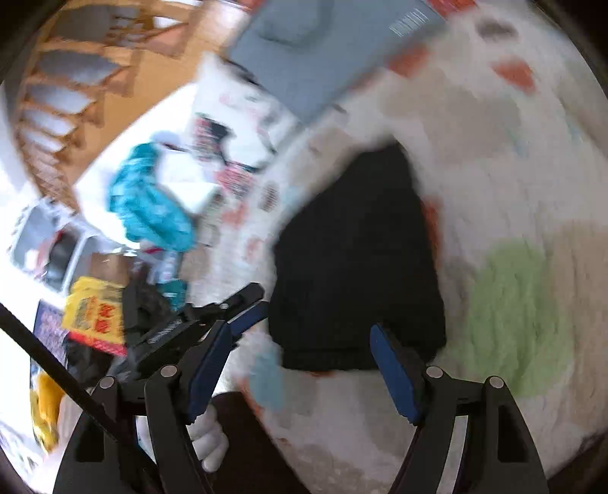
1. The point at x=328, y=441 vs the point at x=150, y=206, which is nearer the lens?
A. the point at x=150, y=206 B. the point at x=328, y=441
B
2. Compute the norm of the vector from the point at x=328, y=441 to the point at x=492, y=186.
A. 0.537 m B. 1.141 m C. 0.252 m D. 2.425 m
C
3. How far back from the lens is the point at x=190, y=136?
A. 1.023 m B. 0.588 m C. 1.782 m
B
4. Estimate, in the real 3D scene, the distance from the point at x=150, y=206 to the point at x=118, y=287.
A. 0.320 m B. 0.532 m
A
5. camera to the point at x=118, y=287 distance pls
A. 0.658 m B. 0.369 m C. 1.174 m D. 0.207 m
A
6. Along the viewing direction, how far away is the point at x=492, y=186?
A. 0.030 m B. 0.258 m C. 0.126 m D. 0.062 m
C
